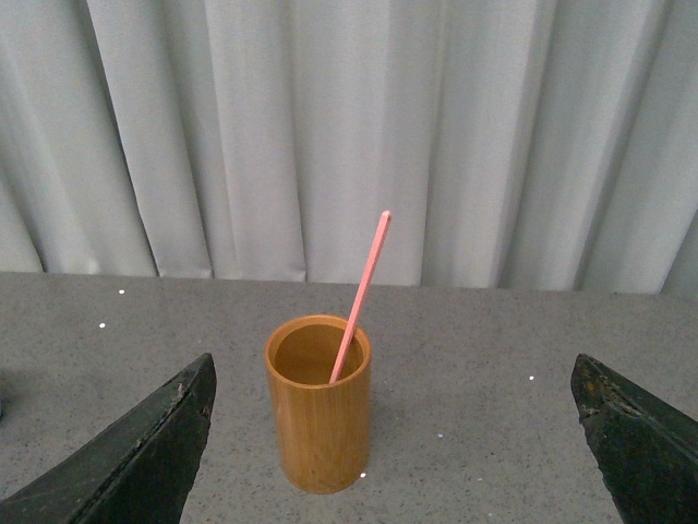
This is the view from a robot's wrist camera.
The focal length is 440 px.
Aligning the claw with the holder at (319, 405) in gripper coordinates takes 1.2in to the left and 6.6in down.
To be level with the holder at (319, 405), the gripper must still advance 5.5in.
